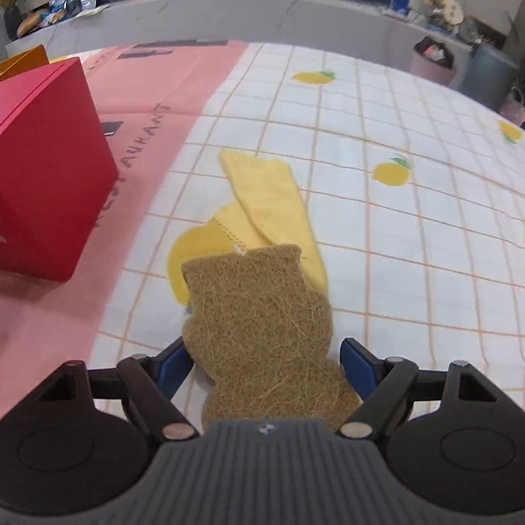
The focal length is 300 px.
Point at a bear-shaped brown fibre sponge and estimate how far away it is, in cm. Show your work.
Pixel: (258, 330)
Endpoints: (194, 360), (332, 329)
Span in the image = sqrt((332 - 194)**2 + (360 - 329)**2) = 141 px
Physical span ~ 6.0 cm
Depth = focal length * physical span / span in the image = 300 * 6.0 / 141 = 12.8 cm
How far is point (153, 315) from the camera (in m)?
0.175
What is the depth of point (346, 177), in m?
0.241
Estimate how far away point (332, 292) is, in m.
0.189
